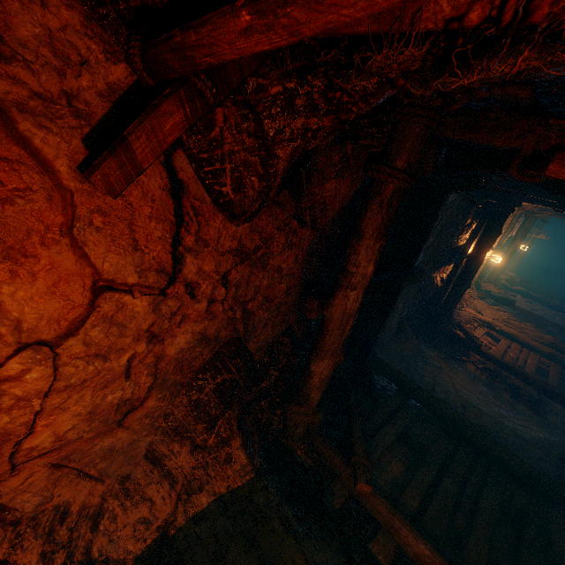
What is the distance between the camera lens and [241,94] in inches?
69.7

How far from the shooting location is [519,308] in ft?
39.7

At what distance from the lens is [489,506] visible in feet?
13.2

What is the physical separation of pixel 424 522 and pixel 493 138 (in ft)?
14.5

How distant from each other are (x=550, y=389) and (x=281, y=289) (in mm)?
7876

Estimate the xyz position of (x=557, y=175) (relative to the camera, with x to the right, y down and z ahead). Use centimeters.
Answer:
(184, -72, 189)

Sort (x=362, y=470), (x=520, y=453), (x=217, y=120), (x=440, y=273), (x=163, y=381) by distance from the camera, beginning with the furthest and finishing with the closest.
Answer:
(x=440, y=273) → (x=520, y=453) → (x=362, y=470) → (x=163, y=381) → (x=217, y=120)

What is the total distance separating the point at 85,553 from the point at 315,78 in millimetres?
4367

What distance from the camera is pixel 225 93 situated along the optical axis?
1.49 metres

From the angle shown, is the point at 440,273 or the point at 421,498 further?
the point at 440,273

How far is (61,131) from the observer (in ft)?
4.84

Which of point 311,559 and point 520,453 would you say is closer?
point 311,559

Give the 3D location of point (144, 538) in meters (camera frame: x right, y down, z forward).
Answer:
(-1.45, 2.68, 2.96)

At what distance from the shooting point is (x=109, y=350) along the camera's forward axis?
2180mm

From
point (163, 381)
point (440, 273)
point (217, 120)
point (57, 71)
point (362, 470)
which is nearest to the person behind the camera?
point (57, 71)

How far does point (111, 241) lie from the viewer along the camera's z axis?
1866 mm

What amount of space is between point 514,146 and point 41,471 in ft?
15.1

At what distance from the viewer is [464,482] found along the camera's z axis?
4.36 meters

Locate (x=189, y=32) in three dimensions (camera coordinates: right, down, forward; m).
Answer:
(-0.38, -1.03, 1.16)

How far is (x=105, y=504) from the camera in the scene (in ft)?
9.73

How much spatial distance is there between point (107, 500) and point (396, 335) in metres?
6.87

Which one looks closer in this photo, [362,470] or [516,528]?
[362,470]

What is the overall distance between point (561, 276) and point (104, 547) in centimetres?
3043
